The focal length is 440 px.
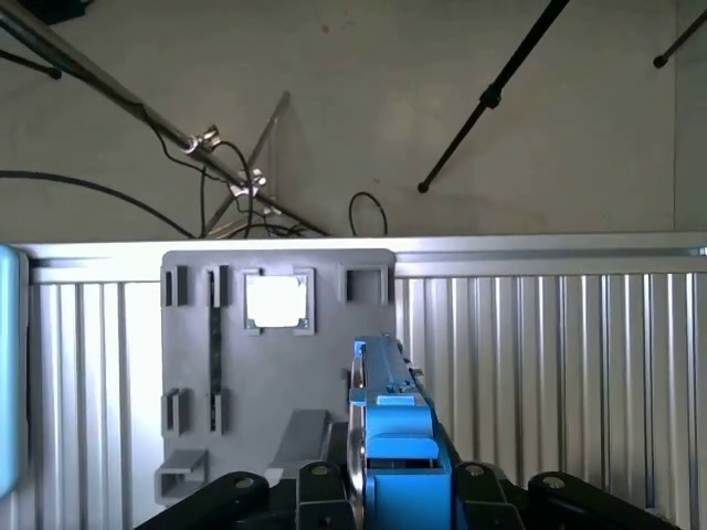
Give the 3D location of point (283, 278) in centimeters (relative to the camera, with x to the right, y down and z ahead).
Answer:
(-5.9, 0.7, 37.4)

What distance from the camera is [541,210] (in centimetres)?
122.5

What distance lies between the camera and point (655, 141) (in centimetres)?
122.9

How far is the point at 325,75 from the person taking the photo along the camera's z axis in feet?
4.043

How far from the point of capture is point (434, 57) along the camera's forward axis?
4.061 feet

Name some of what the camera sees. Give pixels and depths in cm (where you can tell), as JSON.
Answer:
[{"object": "disk", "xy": [356, 451]}, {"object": "small square chip", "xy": [274, 301], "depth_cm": 37.3}, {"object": "grey holder", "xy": [277, 377], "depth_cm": 38.7}]

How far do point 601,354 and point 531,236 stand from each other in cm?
12.7

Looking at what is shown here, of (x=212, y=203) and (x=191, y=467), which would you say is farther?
(x=212, y=203)

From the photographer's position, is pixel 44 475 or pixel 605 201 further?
pixel 605 201

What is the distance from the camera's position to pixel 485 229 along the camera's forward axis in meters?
1.224

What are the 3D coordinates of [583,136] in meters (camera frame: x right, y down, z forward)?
(0.660, -0.382, 1.231)

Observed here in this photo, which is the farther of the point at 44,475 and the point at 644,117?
the point at 644,117

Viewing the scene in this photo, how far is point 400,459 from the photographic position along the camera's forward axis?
0.332 ft

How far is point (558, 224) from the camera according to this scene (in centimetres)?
122.6

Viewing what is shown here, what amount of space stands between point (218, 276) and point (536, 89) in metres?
1.199

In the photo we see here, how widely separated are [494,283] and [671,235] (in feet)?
0.554

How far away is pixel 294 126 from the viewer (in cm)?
122.7

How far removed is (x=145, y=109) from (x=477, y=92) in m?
1.045
